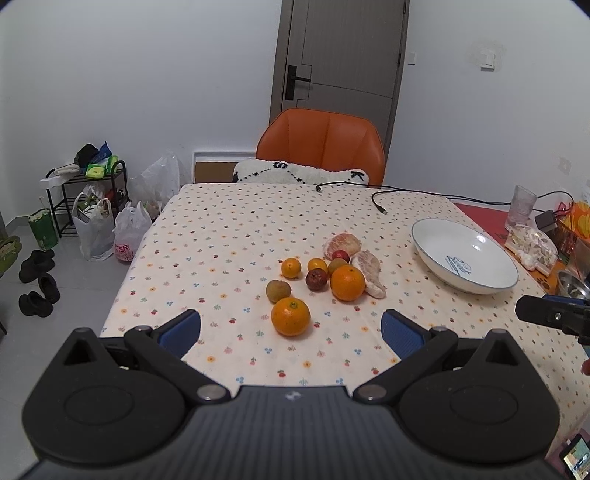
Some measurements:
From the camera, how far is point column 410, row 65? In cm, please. The camera is 144.7 centimeters from point column 410, row 65.
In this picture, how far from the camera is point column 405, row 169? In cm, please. It's 168.0 centimeters away.
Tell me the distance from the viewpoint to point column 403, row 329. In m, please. 0.111 meters from the camera.
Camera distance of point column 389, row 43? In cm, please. Somewhere near 143.9 centimeters.
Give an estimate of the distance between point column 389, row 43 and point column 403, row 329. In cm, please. Around 206.2 centimeters, point to point.
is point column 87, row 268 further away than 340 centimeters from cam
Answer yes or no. No.
